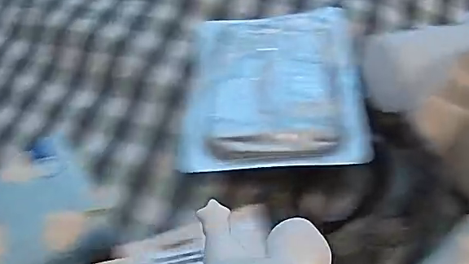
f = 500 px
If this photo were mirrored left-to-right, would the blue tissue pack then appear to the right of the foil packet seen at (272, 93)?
yes
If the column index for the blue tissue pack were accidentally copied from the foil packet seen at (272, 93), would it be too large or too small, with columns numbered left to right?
too large
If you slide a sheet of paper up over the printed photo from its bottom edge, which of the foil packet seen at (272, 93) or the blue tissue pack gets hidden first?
the blue tissue pack
